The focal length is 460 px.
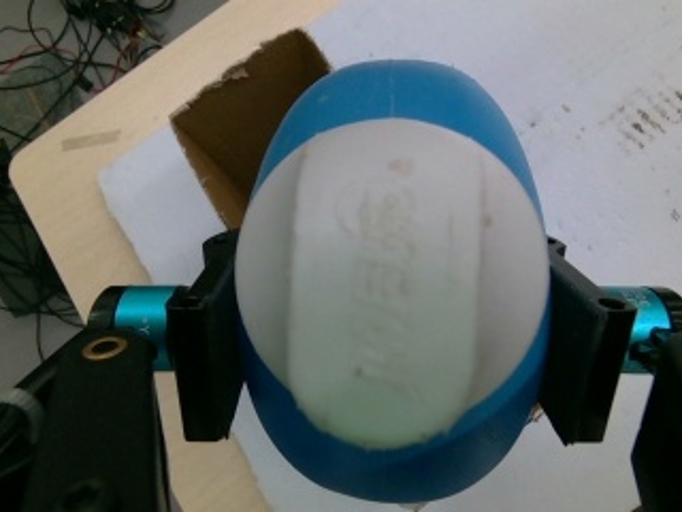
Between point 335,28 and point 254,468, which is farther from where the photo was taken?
point 335,28

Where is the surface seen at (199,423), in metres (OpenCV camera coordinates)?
(-0.026, 0.031, 0.084)

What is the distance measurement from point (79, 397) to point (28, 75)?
1569 millimetres

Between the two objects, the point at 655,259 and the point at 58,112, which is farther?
the point at 58,112

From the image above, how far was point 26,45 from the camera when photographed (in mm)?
1294

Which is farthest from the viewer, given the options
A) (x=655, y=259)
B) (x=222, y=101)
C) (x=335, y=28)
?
(x=335, y=28)

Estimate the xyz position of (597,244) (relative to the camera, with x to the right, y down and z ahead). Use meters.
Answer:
(0.213, -0.010, 0.384)

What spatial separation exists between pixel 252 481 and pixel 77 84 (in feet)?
4.145

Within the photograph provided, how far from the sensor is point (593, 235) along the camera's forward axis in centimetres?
38.5

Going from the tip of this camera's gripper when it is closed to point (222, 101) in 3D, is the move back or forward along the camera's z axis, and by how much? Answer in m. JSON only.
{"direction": "forward", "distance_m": 0.180}

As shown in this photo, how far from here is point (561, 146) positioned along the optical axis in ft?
1.309

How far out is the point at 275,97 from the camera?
11.92 inches

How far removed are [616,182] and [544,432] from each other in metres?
0.215

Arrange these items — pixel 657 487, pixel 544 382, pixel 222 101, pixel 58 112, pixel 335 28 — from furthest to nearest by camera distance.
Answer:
1. pixel 58 112
2. pixel 335 28
3. pixel 222 101
4. pixel 544 382
5. pixel 657 487

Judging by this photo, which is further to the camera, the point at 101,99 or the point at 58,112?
the point at 58,112

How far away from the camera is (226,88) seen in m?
0.286

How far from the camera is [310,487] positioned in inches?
15.19

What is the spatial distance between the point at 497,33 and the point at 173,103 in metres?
0.319

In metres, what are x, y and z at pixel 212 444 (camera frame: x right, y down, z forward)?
(-0.113, 0.166, 0.405)

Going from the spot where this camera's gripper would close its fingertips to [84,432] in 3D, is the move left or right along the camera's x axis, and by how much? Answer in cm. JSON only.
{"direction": "left", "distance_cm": 4.0}

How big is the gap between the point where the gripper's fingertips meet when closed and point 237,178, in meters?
0.275

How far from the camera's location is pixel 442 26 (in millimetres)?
430

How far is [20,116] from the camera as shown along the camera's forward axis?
4.141 feet

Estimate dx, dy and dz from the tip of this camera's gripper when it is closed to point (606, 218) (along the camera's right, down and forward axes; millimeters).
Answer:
(213, -39, 272)

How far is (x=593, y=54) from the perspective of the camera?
40.8cm

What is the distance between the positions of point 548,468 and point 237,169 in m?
0.338

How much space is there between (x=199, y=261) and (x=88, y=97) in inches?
42.50
